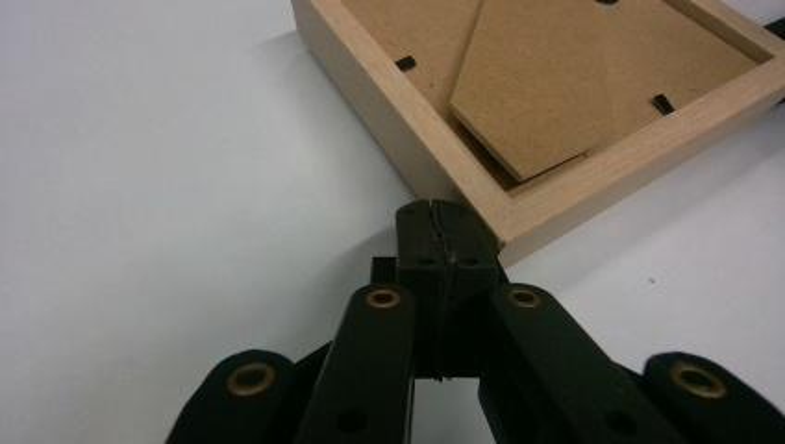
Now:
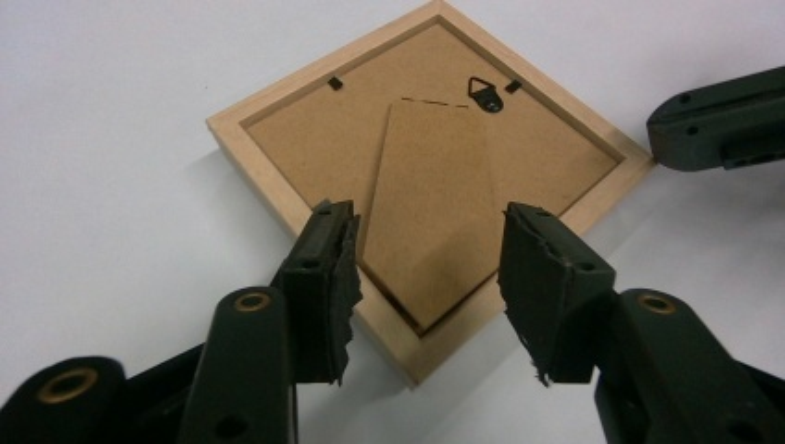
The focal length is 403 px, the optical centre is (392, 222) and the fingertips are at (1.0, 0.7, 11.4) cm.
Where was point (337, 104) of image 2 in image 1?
out of view
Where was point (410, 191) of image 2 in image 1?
[508, 52]
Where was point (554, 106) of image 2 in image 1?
[681, 3]
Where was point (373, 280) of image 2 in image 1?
[460, 125]
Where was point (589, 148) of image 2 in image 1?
[723, 47]
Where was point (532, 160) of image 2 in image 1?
[653, 52]
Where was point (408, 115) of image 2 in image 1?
out of view
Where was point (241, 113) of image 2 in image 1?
out of view
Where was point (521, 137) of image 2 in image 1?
[639, 30]
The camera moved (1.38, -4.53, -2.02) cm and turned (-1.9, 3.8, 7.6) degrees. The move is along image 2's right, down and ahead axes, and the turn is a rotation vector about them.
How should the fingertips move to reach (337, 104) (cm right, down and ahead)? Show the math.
In image 1: out of view, so can't triangulate
Depth ≈ 16.0 cm
Right of the camera = (x − centre x) × depth / focal length = (337 − 392) × 16.0 / 403 = -2.2 cm
Down from the camera = (y − centre y) × depth / focal length = (104 − 222) × 16.0 / 403 = -4.7 cm
Offset = (right, down, depth) − fingertips = (-2.2, -4.7, 16.0) − (1.0, 0.7, 11.4) = (-3.2, -5.4, 4.6) cm
If I closed now, would that point be between the fingertips? no
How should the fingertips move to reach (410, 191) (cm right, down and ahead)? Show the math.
In image 1: (508, 52)
Lens distortion: small
Corrected for the turn = (508, 52) rotated by (1.9, -3.8, -7.6) degrees = (457, 27)
Shift in y = 27 − 191 = -164 px
Pixels from centre = 27 − 222 = -195 px
Depth = (focal length × move down − pixels from centre × move ahead) / shift = (403 × (-4.53) − (-195) × (-2.02)) / (-164) = (-1825.59 − 393.9) / (-164) = -2219.49 / (-164) = 13.5 cm
Right of the camera = (x − centre x) × depth / focal length = (410 − 392) × 13.5 / 403 = 0.6 cm
Down from the camera = (y − centre y) × depth / focal length = (191 − 222) × 13.5 / 403 = -1.0 cm
Offset = (right, down, depth) − fingertips = (0.6, -1.0, 13.5) − (1.0, 0.7, 11.4) = (-0.4, -1.7, 2.1) cm
If I closed now, would that point be between the fingertips? no
